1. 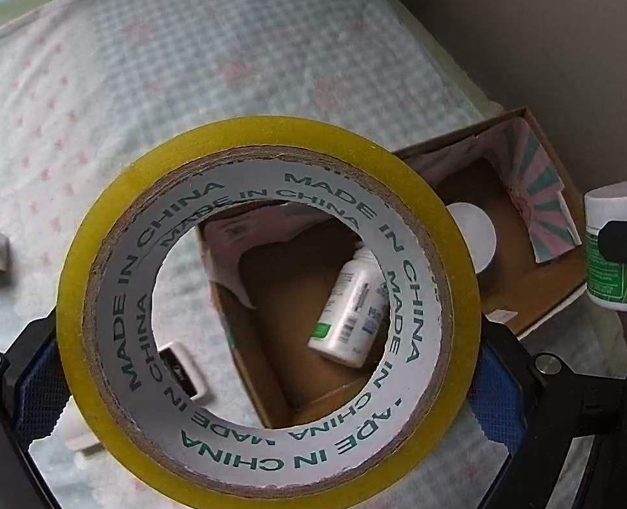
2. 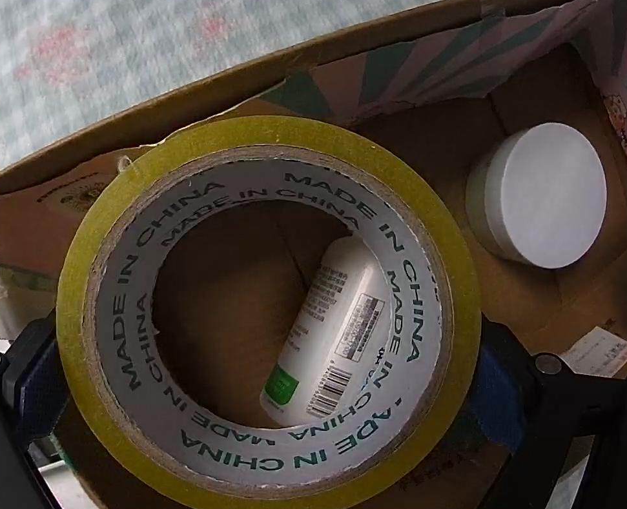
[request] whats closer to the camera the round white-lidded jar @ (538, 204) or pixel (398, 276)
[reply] pixel (398, 276)
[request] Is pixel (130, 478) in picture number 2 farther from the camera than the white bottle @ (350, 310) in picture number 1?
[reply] no
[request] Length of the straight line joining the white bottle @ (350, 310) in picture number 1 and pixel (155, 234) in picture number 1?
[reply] about 23.8 centimetres
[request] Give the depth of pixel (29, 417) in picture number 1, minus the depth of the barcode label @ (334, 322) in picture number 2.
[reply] -8.9 centimetres
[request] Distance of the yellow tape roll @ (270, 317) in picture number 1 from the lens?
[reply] about 35.3 centimetres
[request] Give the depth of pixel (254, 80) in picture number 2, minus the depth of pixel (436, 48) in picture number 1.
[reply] -38.3 centimetres
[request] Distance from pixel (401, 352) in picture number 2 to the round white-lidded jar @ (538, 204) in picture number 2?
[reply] about 10.7 centimetres
